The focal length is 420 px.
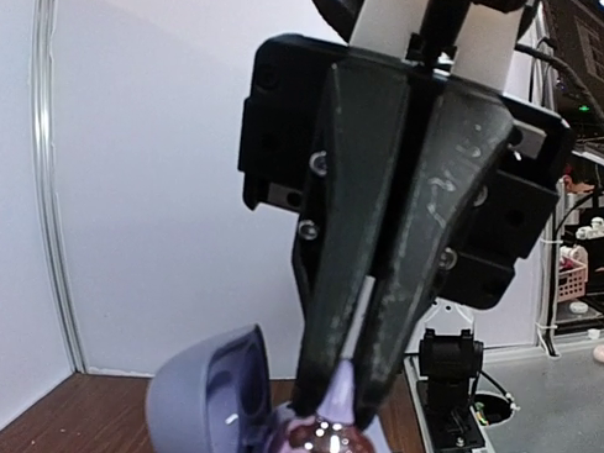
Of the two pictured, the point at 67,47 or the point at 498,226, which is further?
the point at 67,47

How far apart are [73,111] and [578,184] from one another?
1048mm

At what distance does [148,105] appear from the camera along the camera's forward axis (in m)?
0.775

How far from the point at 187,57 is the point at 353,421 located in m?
0.820

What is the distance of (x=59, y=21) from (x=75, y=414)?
2.758ft

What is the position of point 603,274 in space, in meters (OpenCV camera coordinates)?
(0.934, 0.135, 1.050)

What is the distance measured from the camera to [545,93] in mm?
652

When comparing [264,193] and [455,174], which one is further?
[264,193]

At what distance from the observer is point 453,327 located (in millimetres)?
521

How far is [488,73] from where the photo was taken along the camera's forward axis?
10.8 cm

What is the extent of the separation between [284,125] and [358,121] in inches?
1.79

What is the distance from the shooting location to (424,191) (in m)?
0.078

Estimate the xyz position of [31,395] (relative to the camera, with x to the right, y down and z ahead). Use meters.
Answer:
(-0.551, 0.328, 0.669)

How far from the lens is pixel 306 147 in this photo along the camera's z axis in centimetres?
13.5

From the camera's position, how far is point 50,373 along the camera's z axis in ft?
2.451

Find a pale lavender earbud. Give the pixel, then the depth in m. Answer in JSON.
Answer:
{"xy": [343, 379], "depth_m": 0.064}

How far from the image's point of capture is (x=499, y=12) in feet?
0.311

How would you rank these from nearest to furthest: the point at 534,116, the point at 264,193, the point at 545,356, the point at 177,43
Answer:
the point at 534,116
the point at 264,193
the point at 545,356
the point at 177,43
